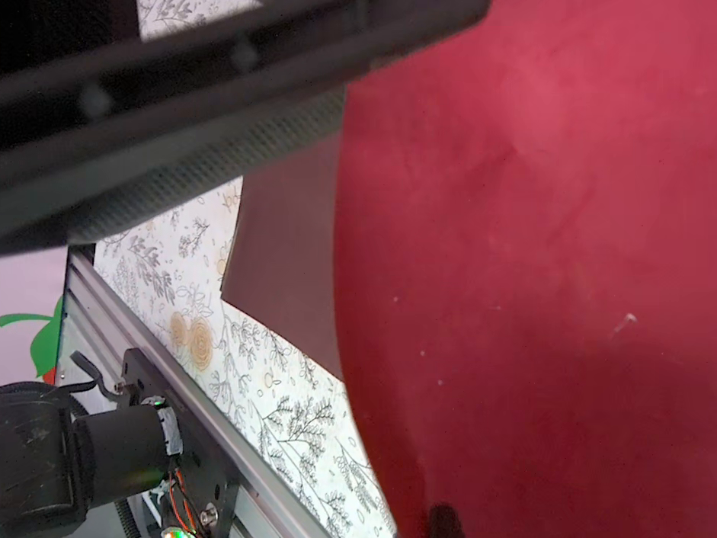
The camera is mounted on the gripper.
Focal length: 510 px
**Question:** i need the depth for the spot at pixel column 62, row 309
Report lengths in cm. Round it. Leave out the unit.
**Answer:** 69

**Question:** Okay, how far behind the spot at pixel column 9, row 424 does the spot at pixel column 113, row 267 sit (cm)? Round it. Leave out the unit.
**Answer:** 19

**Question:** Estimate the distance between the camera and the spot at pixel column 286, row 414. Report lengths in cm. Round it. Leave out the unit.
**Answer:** 34

